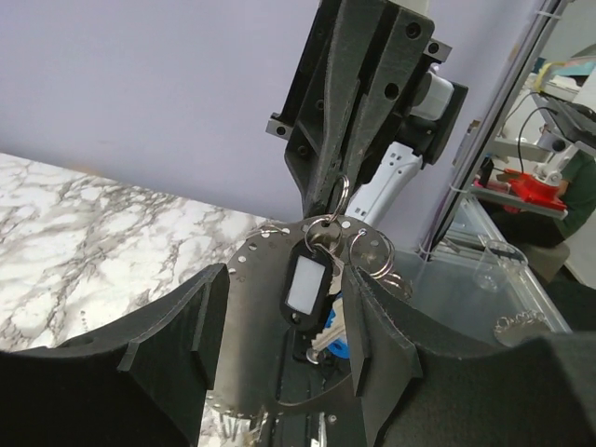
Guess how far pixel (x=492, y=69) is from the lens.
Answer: Approximately 66.7 centimeters.
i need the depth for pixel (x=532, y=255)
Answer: Approximately 212.6 centimeters.
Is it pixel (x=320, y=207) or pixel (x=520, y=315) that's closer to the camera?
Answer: Pixel (x=320, y=207).
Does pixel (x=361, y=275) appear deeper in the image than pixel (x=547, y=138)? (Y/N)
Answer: N.
